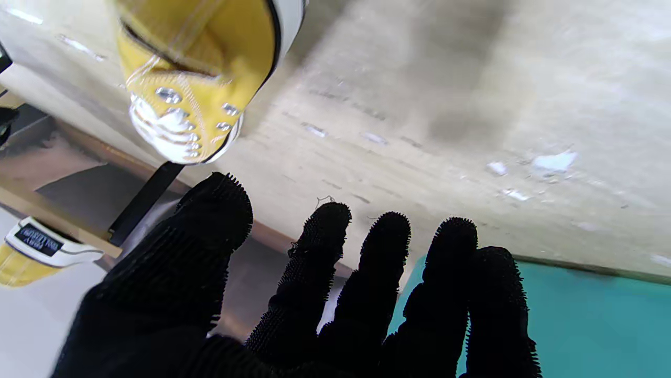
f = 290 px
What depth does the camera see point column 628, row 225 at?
Its depth is about 13.9 cm.

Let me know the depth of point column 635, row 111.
It's roughly 9.6 cm from the lens.

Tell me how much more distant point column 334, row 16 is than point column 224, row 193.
Around 3.8 cm, I think.

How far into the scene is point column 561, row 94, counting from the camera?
That's 10.4 cm.

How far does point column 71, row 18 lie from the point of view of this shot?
Its depth is about 23.6 cm.

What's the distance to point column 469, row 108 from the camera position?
12.8 cm, roughly.

